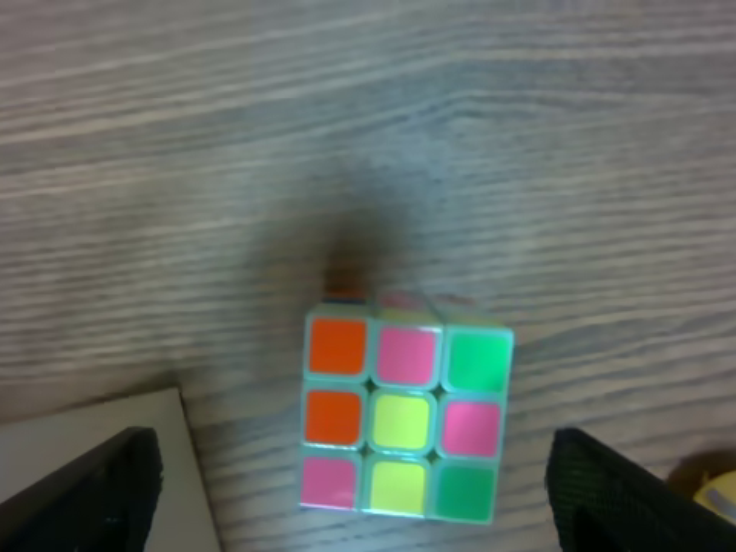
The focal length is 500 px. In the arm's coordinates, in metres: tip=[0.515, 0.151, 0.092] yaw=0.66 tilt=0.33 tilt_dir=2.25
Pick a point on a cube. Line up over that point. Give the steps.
Cube: pixel (399, 422)
Where the gripper would land: (346, 389)
Offset right in the image: about 0.015 m
Offset up in the image: about -0.009 m
Image right, in the arm's axes = (cos(yaw), sin(yaw)) = (cos(0.66), sin(0.66)) = (0.790, 0.613)
Image up, in the arm's axes = (-sin(yaw), cos(yaw)) = (-0.613, 0.790)
Move = offset right * image right + offset up * image up = 0.015 * (0.790, 0.613) + (-0.009) * (-0.613, 0.790) = (0.017, 0.002) m
Target = tip + move = (0.515, 0.151) + (0.017, 0.002) = (0.532, 0.153) m
Distance to move = sqrt(0.017^2 + 0.002^2) = 0.017 m
Lined up already (within 0.02 m)? 0.017 < 0.02, so yes
